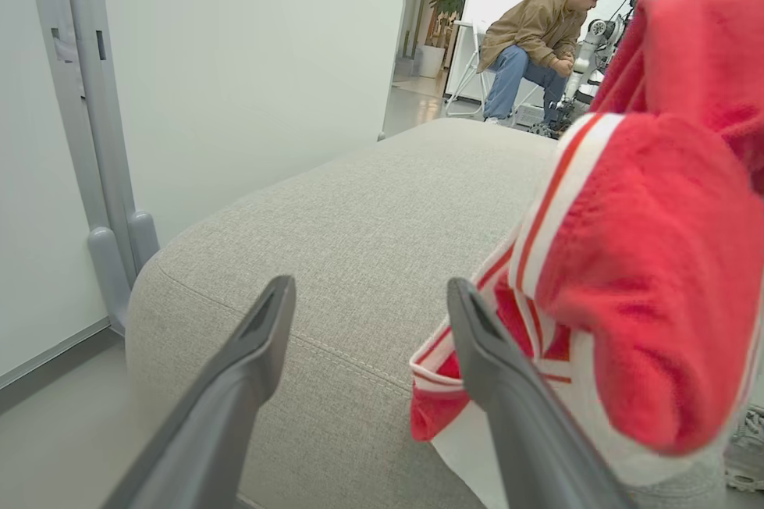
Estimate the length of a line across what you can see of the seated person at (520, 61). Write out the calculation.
True size ≈ 52.0 cm
Endpoints: (480, 61), (573, 61)
Size in pixels = 573 - 480 = 93 px
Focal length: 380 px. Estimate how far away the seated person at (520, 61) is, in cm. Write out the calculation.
Distance = focal length × true size / size in pixels = 380 × 52.0 / 93 = 212.5 cm
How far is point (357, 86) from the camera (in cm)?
104.1
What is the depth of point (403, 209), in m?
0.436
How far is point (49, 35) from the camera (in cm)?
41.6
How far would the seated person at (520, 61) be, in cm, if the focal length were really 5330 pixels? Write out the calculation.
Distance = focal length × true size / size in pixels = 5330 × 52.0 / 93 = 2980.2 cm
